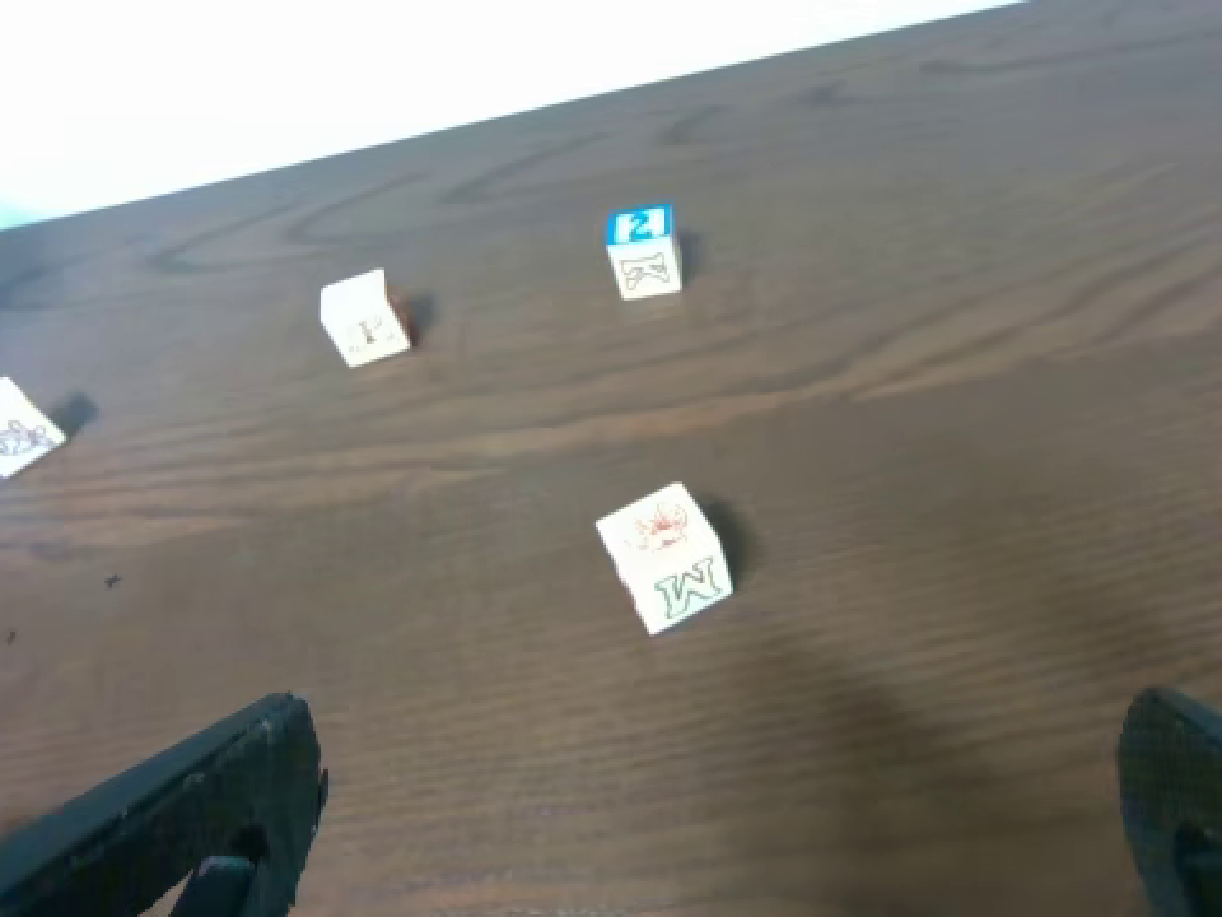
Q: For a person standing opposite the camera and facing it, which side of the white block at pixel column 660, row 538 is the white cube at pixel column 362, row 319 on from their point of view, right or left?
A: right
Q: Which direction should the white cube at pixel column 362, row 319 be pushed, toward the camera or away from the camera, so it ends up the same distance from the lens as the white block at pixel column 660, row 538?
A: toward the camera
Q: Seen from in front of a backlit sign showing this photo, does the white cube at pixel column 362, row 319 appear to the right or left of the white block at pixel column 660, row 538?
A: left
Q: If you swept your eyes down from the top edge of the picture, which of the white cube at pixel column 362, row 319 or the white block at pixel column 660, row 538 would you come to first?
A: the white cube
